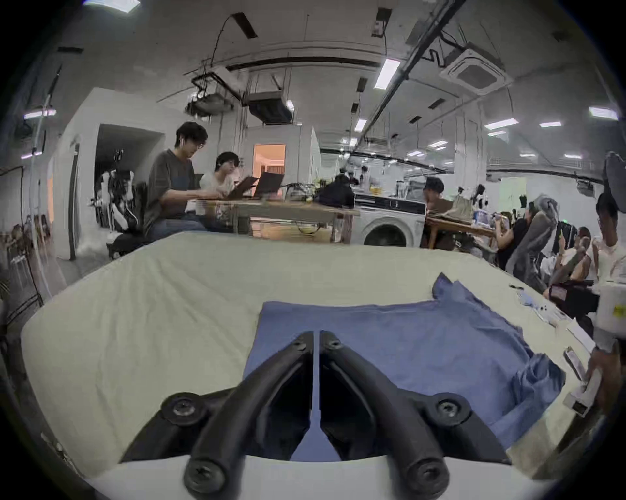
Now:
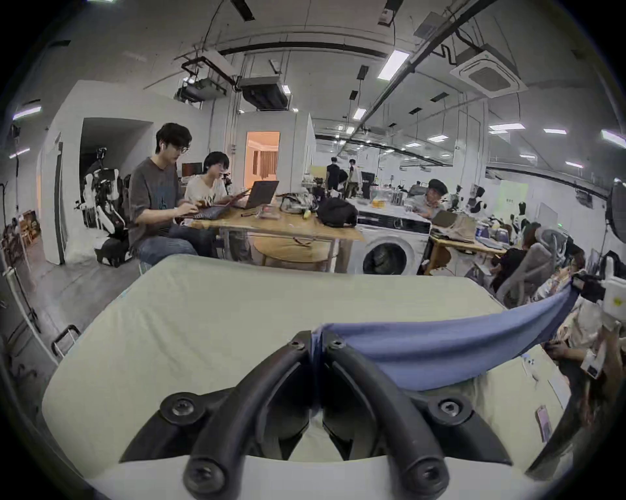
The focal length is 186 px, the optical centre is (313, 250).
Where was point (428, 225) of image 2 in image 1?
[424, 207]
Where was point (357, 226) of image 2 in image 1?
[355, 207]
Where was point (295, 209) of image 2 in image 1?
[298, 196]
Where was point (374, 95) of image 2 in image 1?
[373, 106]
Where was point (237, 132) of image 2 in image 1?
[245, 146]
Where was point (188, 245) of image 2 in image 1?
[199, 225]
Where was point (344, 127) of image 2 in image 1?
[348, 140]
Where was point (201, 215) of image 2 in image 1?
[215, 197]
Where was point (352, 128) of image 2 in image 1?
[355, 140]
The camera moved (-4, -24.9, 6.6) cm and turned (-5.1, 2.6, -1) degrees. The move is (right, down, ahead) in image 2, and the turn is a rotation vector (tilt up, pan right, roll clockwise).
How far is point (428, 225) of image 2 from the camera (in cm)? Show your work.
Same point in image 1: (424, 207)
Lens distortion: too large to triangulate
Depth ≈ 118.2 cm
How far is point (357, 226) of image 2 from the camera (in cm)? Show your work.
Same point in image 1: (355, 207)
Lens distortion: small
Without the rotation = (355, 207) rotated by (5.1, -2.6, 1) degrees = (348, 190)
Disparity in y = 190 - 226 = -36 px
Pixels from centre = 190 - 250 = -60 px
Depth = (focal length · move down - pixels from centre · move ahead) / disparity = (186 · (-24.9) - (-60) · 6.6) / (-36) = (-4631.4 - (-396)) / (-36) = -4235.4 / (-36) = 117.6 cm
